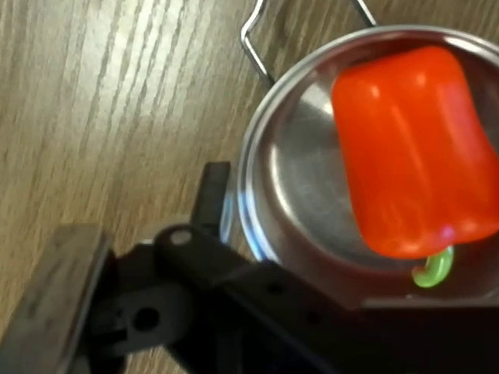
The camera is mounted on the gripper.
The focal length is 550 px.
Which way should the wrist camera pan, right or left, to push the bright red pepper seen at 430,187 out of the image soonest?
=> left
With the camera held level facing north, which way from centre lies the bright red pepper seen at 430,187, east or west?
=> east
